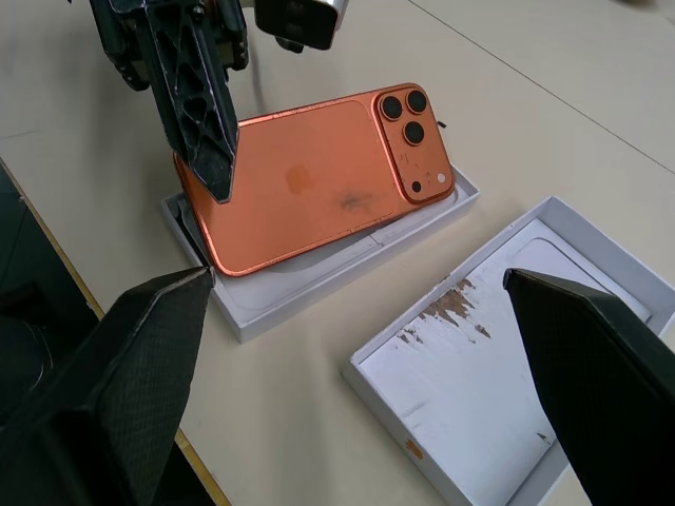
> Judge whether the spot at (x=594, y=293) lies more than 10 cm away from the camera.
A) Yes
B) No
B
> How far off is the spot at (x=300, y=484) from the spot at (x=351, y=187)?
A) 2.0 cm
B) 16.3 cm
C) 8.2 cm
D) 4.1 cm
B
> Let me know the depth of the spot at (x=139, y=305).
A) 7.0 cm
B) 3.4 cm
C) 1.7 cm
A
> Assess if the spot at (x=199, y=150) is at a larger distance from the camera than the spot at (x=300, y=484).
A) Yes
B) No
B
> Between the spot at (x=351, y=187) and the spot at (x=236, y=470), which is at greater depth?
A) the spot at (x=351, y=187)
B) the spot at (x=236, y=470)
A
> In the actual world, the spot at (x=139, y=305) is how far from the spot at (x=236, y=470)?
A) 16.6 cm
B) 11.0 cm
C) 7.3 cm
A
